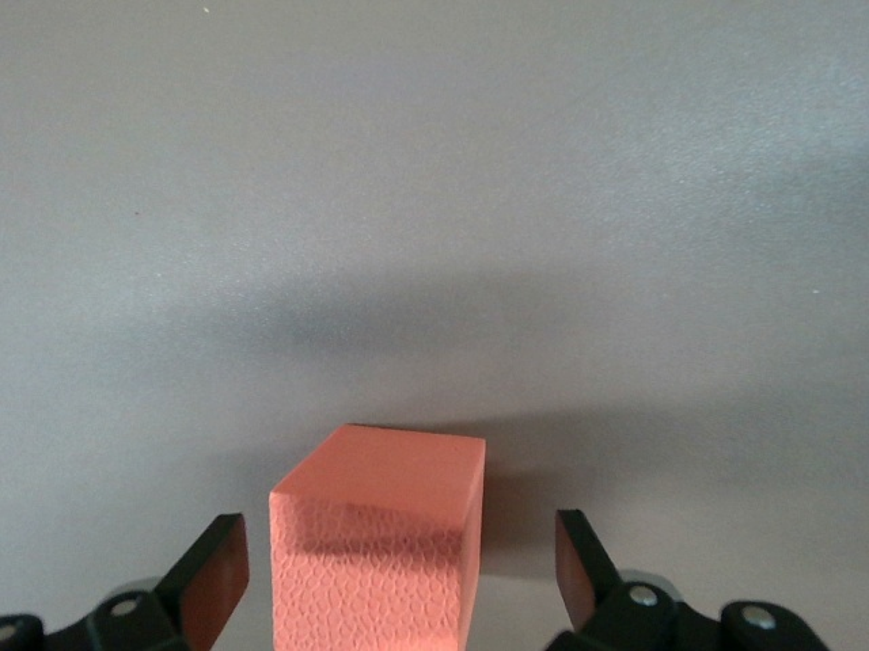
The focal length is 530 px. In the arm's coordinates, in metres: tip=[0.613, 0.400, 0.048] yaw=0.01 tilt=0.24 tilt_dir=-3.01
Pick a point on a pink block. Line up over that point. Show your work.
Pink block: pixel (375, 516)
Spot straight below the gripper: (403, 518)
Offset right in the image ≈ -0.004 m
Offset up in the image ≈ 0.008 m
Image right, in the arm's axes = (cos(yaw), sin(yaw)) = (cos(0.01), sin(0.01)) = (1.000, 0.010)
Image up, in the arm's axes = (-sin(yaw), cos(yaw)) = (-0.010, 1.000)
Move = offset right × image right + offset up × image up = -0.004 × (1.000, 0.010) + 0.008 × (-0.010, 1.000) = (-0.004, 0.008) m
New position = tip + move = (0.613, 0.400) + (-0.004, 0.008) = (0.609, 0.408) m
Length of the move = √((-0.004)² + 0.008²) = 0.009 m
Lined up to begin with (within 0.02 m)? 0.009 < 0.02, so yes
